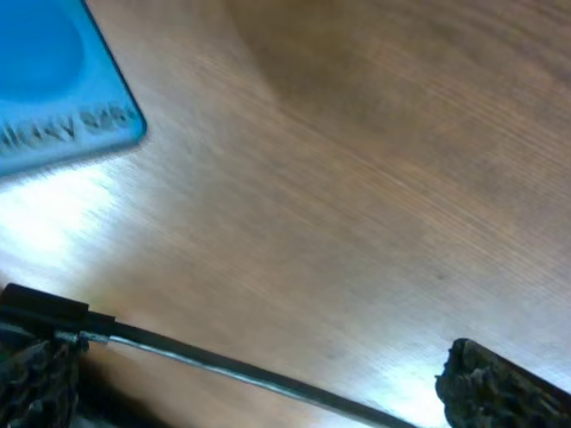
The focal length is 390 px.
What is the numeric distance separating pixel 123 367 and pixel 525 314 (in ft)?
0.89

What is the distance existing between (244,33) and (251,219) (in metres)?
0.10

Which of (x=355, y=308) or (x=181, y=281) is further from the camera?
(x=181, y=281)

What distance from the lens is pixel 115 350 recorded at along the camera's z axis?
0.28m

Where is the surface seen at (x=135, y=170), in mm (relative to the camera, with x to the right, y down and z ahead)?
(-96, -28, 240)

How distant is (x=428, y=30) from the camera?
182 mm

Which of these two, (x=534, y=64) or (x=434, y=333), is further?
(x=434, y=333)

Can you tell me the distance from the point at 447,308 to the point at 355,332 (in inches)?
2.12

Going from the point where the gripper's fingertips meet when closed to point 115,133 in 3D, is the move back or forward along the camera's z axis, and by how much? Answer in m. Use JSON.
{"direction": "forward", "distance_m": 0.063}

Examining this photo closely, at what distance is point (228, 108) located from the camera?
0.21 m

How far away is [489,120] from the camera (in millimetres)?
186

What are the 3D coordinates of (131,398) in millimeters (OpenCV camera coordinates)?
(-121, 145, 295)

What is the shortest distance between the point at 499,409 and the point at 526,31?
16.6 cm

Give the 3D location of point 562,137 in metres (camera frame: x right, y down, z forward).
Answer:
(0.126, -0.035, 0.181)

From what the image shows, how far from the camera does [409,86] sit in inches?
7.49

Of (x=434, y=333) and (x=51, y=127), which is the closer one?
(x=51, y=127)

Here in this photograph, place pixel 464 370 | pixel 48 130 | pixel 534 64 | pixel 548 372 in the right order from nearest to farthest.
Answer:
pixel 464 370
pixel 48 130
pixel 534 64
pixel 548 372

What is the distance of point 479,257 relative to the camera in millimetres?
204

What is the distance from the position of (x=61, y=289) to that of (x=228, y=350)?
0.14 meters

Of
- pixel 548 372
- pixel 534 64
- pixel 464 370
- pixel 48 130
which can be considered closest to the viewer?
pixel 464 370

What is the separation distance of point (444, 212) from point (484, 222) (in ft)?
0.07

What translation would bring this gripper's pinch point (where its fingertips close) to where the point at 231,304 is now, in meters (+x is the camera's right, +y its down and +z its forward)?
(-0.030, 0.024, 0.154)

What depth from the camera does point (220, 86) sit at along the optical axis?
8.36 inches

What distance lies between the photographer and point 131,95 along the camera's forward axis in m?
0.17

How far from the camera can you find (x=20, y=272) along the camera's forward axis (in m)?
0.29

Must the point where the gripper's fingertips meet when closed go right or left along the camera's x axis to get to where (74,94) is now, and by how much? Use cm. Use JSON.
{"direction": "left", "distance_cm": 8.1}

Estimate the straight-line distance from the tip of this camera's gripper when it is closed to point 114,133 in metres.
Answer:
0.11
